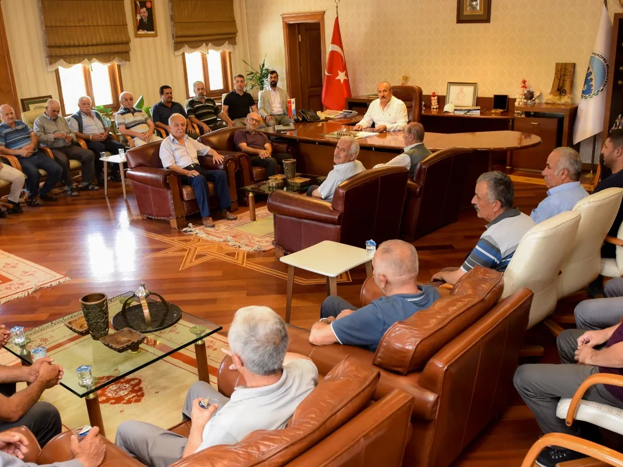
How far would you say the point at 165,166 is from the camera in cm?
659

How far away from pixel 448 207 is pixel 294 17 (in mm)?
6026

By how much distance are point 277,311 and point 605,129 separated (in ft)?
16.8

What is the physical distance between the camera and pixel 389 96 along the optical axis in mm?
7580

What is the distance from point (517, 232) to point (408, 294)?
1.05 metres

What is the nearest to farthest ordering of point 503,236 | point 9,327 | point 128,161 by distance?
point 503,236
point 9,327
point 128,161

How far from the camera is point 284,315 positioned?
441 centimetres

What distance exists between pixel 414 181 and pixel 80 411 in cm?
341

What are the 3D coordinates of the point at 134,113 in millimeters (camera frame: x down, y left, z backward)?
(-1603, 2379, -8519)

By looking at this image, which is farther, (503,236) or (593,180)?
(593,180)

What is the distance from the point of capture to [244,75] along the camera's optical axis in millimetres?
11668

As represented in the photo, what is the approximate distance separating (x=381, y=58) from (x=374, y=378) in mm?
8527

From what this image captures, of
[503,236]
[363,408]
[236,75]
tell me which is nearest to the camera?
[363,408]

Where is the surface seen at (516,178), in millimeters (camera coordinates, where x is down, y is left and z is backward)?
(-687, -2567, -7965)

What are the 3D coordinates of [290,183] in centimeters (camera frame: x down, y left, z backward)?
(-49, 21, -628)

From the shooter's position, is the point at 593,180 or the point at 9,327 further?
the point at 593,180

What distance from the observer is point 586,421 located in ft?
8.33

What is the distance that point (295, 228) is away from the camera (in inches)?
203

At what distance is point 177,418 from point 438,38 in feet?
24.4

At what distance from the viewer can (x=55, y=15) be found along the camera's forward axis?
8768mm

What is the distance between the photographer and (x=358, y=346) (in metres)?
2.73

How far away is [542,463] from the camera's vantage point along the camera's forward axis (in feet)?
9.11
